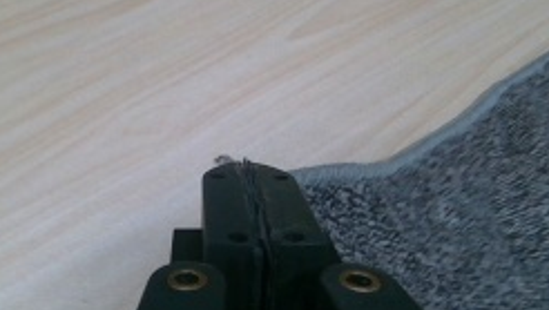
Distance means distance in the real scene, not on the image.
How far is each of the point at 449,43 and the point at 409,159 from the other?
6.8cm

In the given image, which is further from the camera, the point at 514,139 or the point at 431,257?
the point at 514,139

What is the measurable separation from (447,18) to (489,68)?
0.031 meters

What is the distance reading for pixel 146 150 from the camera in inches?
7.03

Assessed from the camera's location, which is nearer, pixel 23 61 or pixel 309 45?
pixel 23 61

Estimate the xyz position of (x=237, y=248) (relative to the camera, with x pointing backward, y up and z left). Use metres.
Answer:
(-0.085, -0.017, 0.007)

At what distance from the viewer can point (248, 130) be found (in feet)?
0.622

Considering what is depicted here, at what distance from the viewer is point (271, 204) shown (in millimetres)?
99

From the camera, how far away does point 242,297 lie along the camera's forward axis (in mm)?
84

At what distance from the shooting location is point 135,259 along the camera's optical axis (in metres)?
0.156

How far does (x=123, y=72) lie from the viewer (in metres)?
0.196

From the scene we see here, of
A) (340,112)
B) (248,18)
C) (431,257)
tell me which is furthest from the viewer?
(248,18)

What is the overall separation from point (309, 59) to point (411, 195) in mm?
72

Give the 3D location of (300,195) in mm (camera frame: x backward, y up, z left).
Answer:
(-107, -9, -5)

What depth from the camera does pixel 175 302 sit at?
6.9cm

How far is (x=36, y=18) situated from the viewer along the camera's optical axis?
0.204 m

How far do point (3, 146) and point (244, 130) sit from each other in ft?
0.303

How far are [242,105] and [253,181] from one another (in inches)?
3.12

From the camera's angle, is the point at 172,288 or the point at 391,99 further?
the point at 391,99

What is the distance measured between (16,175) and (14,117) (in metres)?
0.026

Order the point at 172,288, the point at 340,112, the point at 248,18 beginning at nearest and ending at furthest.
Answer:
the point at 172,288
the point at 340,112
the point at 248,18

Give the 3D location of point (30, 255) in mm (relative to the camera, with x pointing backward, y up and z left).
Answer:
(-151, -34, 82)

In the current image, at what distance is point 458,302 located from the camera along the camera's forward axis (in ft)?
0.536
